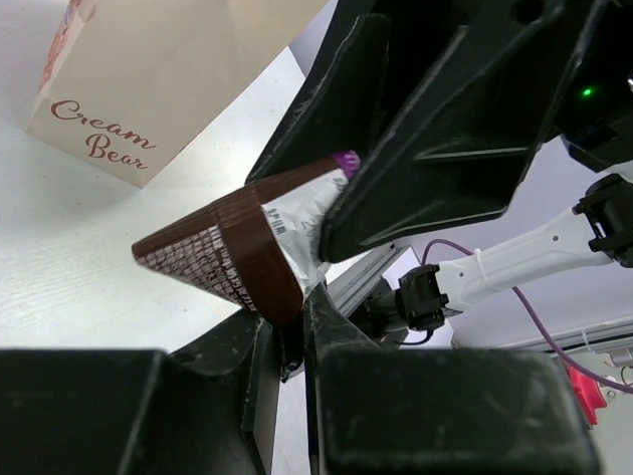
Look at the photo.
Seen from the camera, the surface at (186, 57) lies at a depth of 284 mm.
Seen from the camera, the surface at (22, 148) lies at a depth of 328 mm.
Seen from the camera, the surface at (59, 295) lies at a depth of 306 mm.
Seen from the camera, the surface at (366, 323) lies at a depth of 620 mm.
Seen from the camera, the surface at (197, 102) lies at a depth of 320 mm.
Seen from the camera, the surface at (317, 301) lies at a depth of 113 mm.
